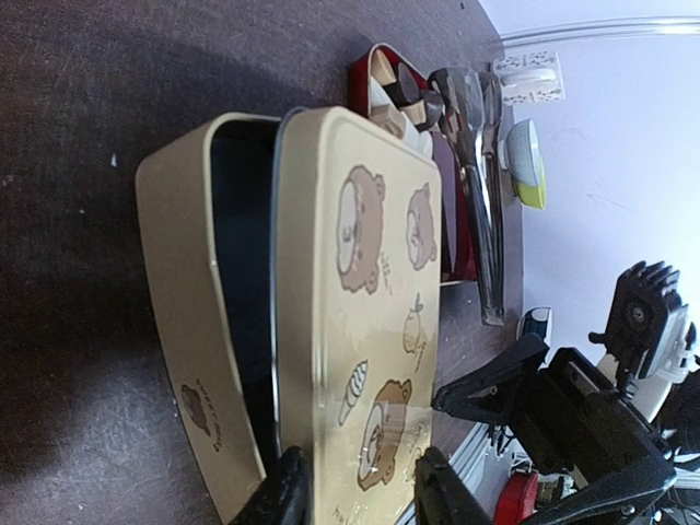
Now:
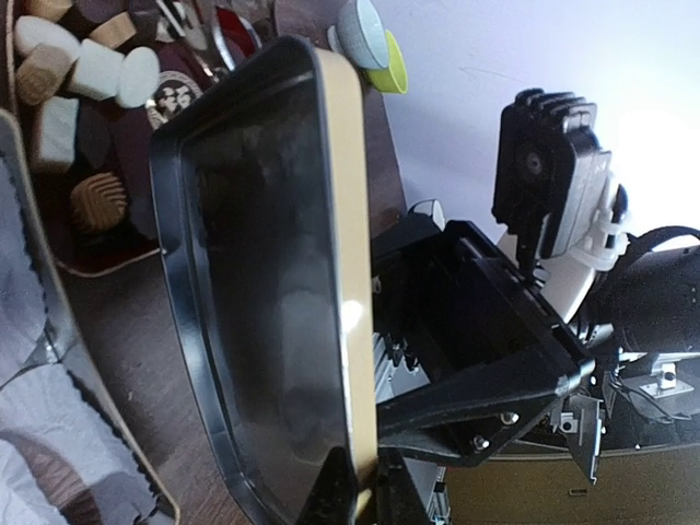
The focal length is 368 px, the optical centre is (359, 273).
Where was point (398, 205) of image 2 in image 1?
[518, 307]
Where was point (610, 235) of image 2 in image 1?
moved
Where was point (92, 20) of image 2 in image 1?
[407, 98]
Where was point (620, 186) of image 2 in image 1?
moved
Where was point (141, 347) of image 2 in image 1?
hidden
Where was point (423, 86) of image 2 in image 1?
[556, 205]
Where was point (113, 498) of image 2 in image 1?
hidden
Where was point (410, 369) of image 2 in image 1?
[500, 452]
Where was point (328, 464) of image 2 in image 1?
on the gripper
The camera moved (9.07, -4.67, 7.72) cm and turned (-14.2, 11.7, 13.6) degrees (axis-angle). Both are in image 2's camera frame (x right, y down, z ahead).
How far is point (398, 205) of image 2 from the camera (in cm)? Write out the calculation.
In image 1: (518, 307)
Lens distortion: too large to triangulate
Estimated depth ≈ 63.6 cm
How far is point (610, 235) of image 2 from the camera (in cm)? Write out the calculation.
In image 1: it moved, so can't triangulate
Estimated depth ≈ 11.2 cm
